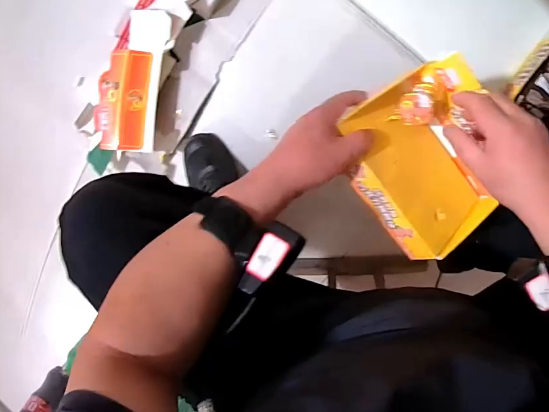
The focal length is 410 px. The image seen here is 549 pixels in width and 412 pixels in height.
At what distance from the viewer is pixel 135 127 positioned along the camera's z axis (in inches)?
31.64

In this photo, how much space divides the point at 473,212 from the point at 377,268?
425 millimetres

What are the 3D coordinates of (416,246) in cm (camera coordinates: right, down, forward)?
(16.5, 4.9, 45.4)

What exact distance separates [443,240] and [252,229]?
236 millimetres

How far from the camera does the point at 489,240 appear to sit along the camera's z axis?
0.596 m

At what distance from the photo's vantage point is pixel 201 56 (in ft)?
2.597

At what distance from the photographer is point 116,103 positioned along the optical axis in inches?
30.80

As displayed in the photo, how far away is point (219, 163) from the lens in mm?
840

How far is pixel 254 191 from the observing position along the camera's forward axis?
37.1 centimetres

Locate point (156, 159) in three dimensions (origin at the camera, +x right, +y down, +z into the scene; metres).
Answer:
(-0.256, -0.090, 0.836)

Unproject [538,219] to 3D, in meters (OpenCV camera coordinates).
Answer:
(0.230, 0.016, 0.303)

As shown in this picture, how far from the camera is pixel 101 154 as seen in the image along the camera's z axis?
2.600ft

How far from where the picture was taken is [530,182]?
0.982 ft

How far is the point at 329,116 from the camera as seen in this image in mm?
418
